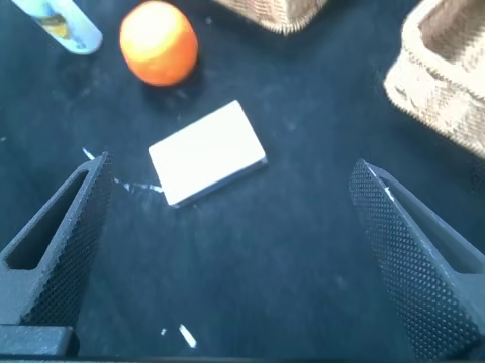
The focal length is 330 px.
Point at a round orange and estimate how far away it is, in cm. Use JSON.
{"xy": [159, 41], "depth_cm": 29.1}
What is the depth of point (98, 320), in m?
0.31
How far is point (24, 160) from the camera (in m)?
0.39
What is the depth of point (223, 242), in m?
0.29
